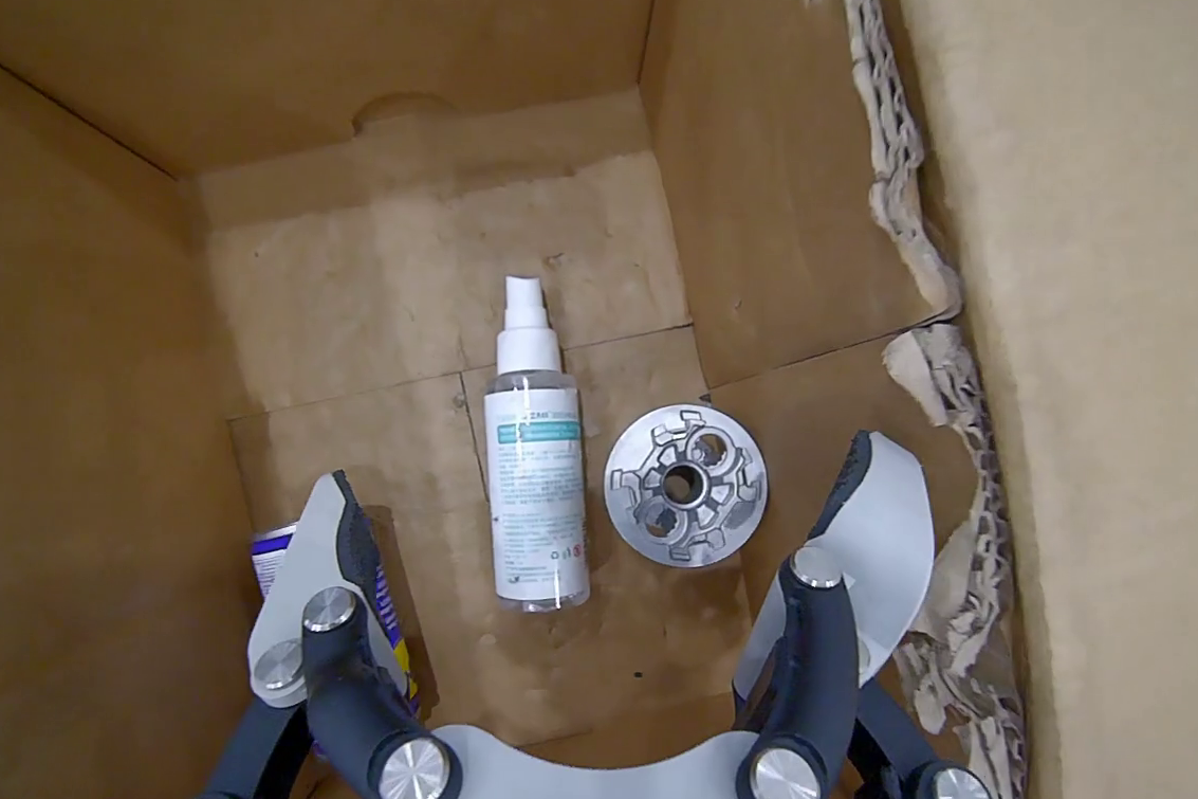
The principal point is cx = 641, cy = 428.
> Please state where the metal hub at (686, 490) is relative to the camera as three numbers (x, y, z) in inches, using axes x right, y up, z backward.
(1.0, -0.8, -7.3)
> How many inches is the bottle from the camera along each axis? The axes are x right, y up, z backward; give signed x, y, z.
(-1.2, 0.3, -7.8)
